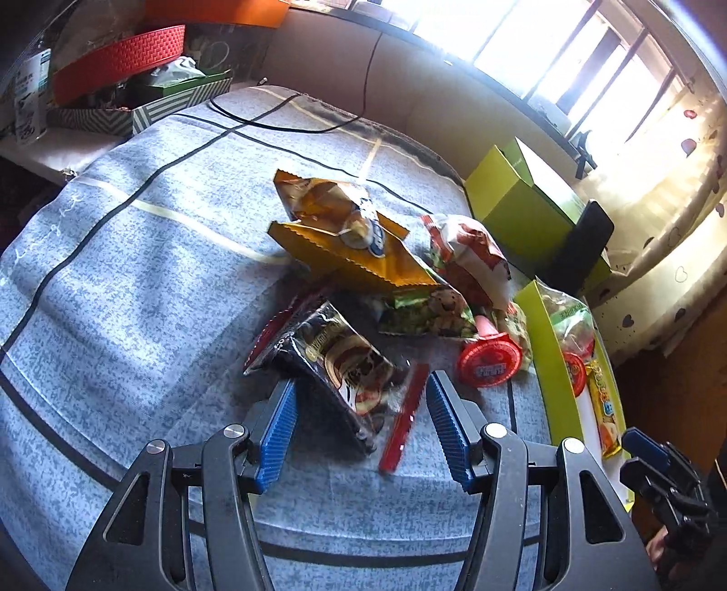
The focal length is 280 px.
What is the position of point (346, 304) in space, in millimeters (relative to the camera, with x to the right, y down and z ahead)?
(-10, -1, 173)

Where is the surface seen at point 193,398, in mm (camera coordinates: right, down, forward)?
(-76, 42, 105)

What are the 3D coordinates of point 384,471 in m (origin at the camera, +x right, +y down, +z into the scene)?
(0.011, 0.083, 0.123)

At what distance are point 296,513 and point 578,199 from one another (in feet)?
1.931

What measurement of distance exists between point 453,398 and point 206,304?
0.422 feet

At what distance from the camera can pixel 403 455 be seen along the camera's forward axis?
0.132 meters

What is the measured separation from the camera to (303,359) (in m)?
0.112

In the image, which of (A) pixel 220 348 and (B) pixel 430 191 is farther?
(B) pixel 430 191

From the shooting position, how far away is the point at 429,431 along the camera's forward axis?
0.148 m

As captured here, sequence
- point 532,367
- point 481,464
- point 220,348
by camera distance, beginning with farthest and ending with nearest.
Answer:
point 532,367, point 220,348, point 481,464

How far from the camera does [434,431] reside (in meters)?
0.150

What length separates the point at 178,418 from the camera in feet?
0.317

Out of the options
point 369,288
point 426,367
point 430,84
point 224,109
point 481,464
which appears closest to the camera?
point 481,464

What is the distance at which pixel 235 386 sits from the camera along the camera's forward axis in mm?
118

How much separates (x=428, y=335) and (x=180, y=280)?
0.536 ft

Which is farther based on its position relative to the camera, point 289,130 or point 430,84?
point 430,84

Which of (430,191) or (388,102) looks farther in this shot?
(388,102)

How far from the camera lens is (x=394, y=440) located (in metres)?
0.136

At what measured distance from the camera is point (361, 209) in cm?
14.2

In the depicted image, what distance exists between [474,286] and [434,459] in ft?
0.454

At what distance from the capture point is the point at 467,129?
480mm

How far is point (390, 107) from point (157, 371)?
0.595 meters
